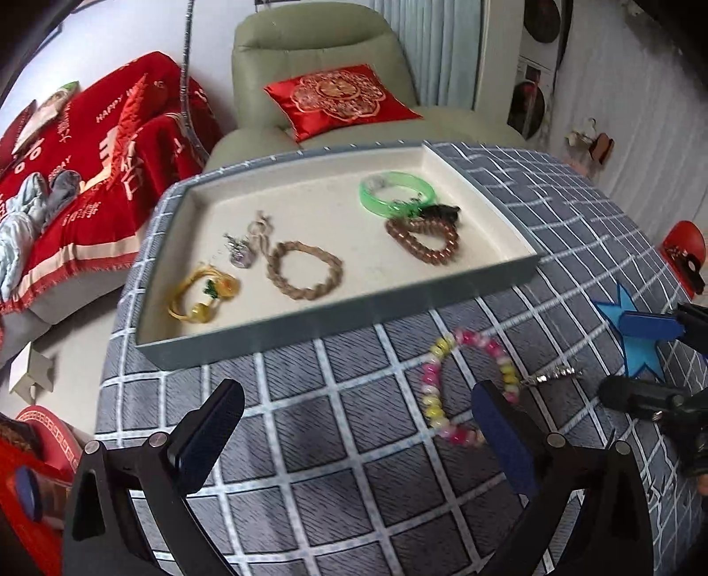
Do you think the red cushion at 341,100 or the silver hairpin at 553,377 is closer to the camera?

silver hairpin

I'd like the distance from the camera to the silver pendant at 239,253. I need it in centimeters. Leave out the unit.

20.4

How much distance lies between the silver hairpin at 553,377 and the red cushion at 341,100, point to point in centimeters? Leave out the unit.

88.7

